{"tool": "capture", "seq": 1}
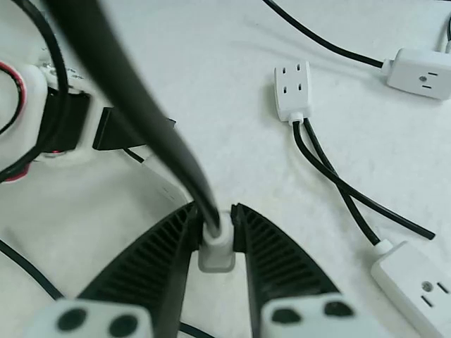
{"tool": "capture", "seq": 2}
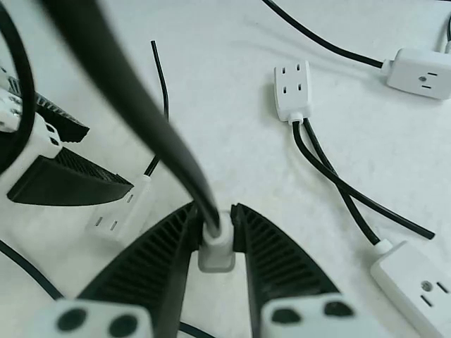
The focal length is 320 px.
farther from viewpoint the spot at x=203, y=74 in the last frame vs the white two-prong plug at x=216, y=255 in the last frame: The spot at x=203, y=74 in the last frame.
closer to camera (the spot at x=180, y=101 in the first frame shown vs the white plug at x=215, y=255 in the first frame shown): The white plug at x=215, y=255 in the first frame shown.
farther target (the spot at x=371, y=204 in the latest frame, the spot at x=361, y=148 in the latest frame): The spot at x=361, y=148 in the latest frame.
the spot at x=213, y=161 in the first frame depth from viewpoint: 24.7 centimeters.
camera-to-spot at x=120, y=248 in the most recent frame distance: 21.6 centimeters.
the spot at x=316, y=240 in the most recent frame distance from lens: 20.5 centimeters.
